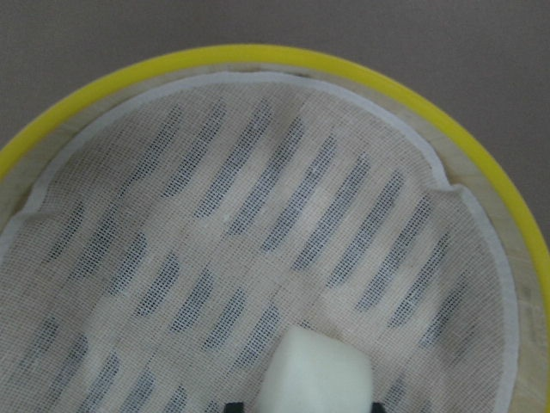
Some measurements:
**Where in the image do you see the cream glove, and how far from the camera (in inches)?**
cream glove not visible

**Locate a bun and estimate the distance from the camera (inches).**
(313,374), 5.7 in

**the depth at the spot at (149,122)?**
6.1 in

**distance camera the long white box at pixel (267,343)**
no long white box in view

